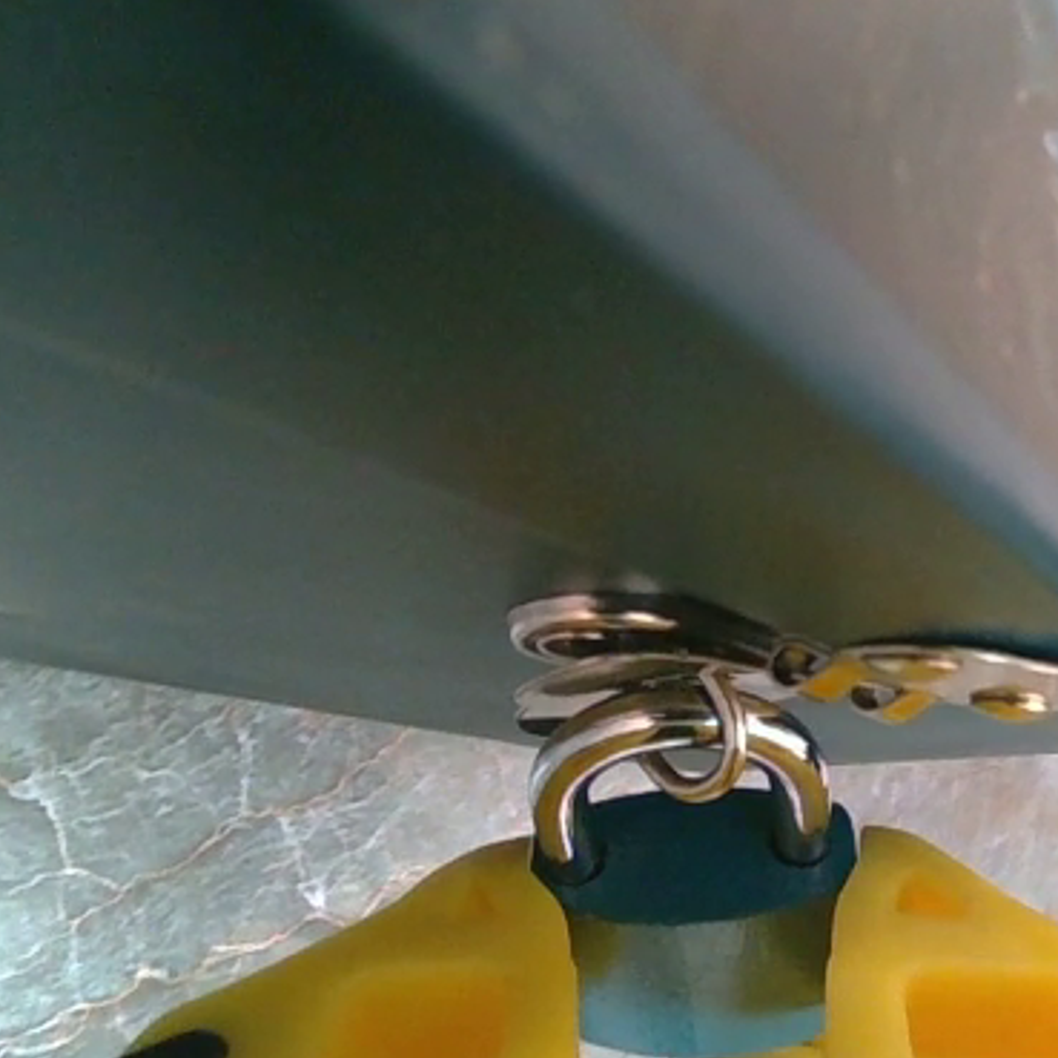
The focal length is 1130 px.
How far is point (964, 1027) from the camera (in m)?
0.068
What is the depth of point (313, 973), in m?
0.072
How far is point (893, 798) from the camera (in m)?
0.323
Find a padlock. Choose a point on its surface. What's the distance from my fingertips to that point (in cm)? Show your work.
Where the fingertips would meet: at (699, 916), depth ≈ 9.4 cm
Padlock: at (695, 904), depth ≈ 8.5 cm
Forward = object depth − fingertip depth = 8.5 − 9.4 = -0.9 cm
Right of the fingertips ≈ 0.0 cm
Down from the fingertips ≈ -0.4 cm
Distance = √(forward² + right² + down²) = √((-0.9)² + 0.0² + (-0.4)²) = 1.0 cm
